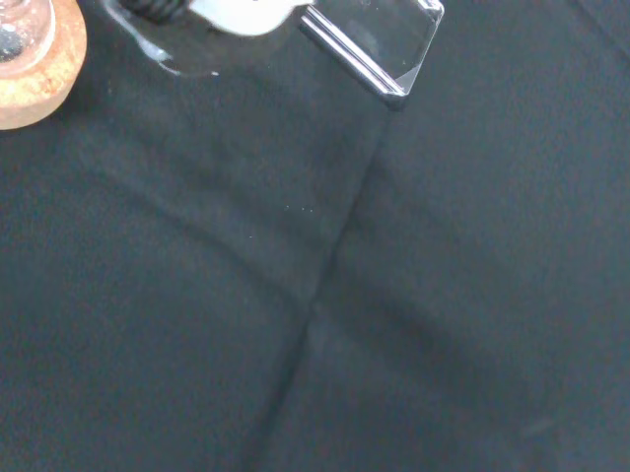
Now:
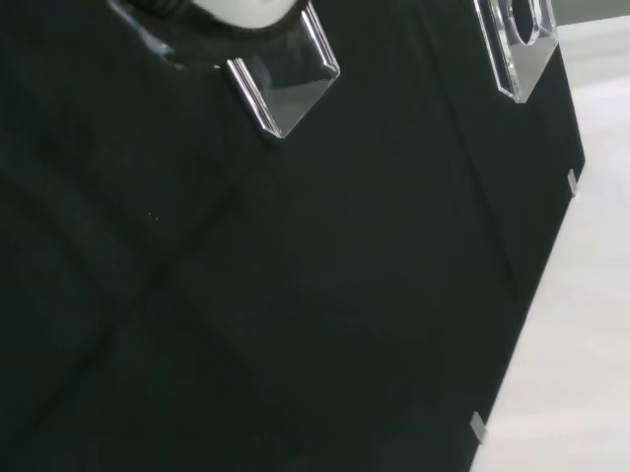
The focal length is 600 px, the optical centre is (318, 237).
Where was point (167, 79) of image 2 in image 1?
[276, 74]
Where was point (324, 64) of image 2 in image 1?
[425, 7]
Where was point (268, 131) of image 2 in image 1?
[391, 93]
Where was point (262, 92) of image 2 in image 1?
[371, 55]
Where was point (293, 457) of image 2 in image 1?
[533, 422]
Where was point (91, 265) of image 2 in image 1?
[264, 271]
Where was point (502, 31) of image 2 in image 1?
out of view
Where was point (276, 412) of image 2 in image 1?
[497, 377]
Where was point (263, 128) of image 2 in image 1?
[385, 92]
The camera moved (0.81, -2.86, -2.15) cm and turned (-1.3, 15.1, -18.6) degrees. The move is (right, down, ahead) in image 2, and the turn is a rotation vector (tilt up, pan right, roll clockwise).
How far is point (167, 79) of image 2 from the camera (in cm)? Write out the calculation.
Same point in image 1: (276, 74)
Lens distortion: small
Without the rotation = (276, 74) rotated by (1.3, -15.1, 18.6) degrees = (173, 21)
Parallax in y = 21 − 79 = -58 px
Pixels from centre = 21 − 237 = -216 px
Depth = (focal length × move down − pixels from centre × move ahead) / parallax = (600 × (-2.86) − (-216) × (-2.15)) / (-58) = (-1716 − 464.4) / (-58) = -2180.4 / (-58) = 37.6 cm
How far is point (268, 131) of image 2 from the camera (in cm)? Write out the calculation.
Same point in image 1: (391, 93)
Lens distortion: small
Without the rotation = (391, 93) rotated by (1.3, -15.1, 18.6) degrees = (279, 85)
Parallax in y = 85 − 131 = -46 px
Pixels from centre = 85 − 237 = -152 px
Depth = (focal length × move down − pixels from centre × move ahead) / parallax = (600 × (-2.86) − (-152) × (-2.15)) / (-46) = (-1716 − 326.8) / (-46) = -2042.8 / (-46) = 44.4 cm
